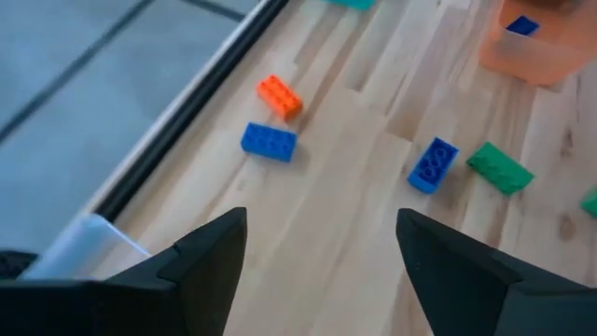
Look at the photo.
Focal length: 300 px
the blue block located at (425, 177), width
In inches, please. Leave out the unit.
1.3
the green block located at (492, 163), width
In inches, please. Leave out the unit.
1.4
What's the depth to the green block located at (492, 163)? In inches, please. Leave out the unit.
13.8
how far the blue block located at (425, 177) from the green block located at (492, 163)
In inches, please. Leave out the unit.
3.1
